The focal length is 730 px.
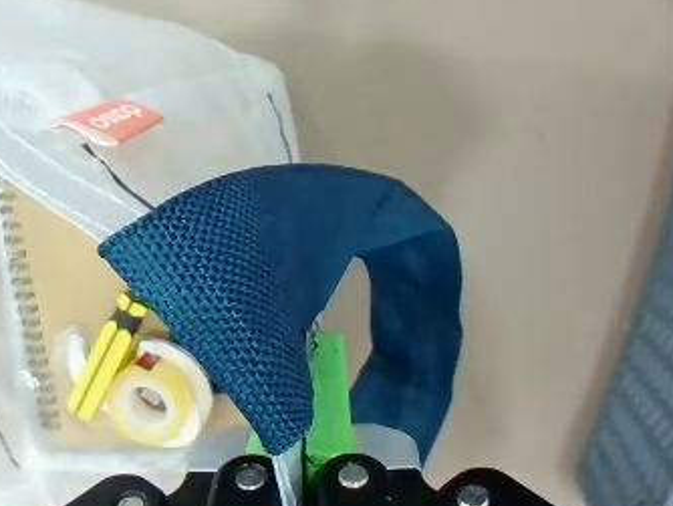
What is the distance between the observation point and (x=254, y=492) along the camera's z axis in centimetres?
10.1

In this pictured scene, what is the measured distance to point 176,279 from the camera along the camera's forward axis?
11.0cm

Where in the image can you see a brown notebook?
(37, 305)

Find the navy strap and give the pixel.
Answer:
(268, 283)

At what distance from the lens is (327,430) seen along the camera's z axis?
0.13 meters

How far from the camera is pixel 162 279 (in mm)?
109
